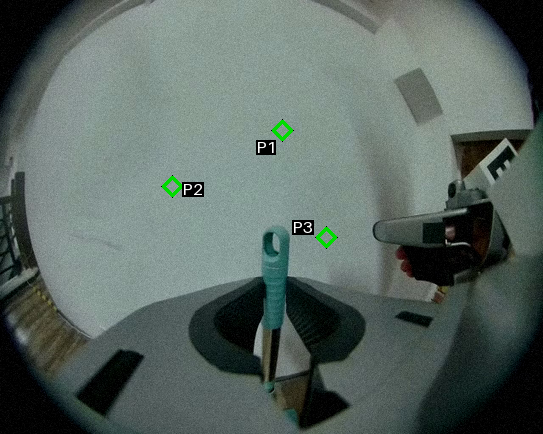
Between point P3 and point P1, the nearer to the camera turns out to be point P1.
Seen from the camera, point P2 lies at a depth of 19.6 cm.
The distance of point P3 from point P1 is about 24.6 cm.
